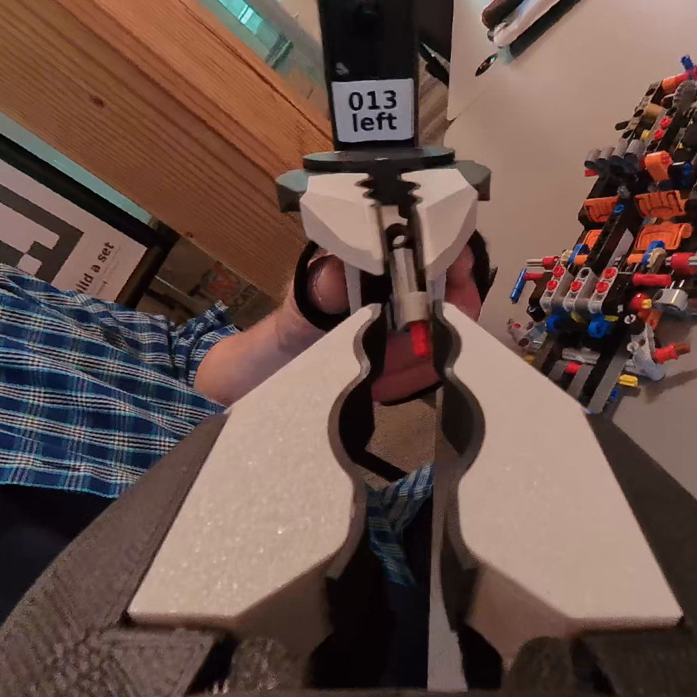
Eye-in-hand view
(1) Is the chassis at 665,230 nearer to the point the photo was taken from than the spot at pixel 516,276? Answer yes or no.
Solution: yes
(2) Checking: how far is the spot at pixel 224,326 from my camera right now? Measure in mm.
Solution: 529 mm
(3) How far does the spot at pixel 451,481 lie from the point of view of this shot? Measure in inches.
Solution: 12.2 in
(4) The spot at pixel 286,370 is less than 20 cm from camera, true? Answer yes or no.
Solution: yes
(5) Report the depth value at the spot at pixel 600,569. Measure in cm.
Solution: 6.5 cm
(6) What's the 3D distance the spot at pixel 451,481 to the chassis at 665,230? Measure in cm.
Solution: 17.5 cm
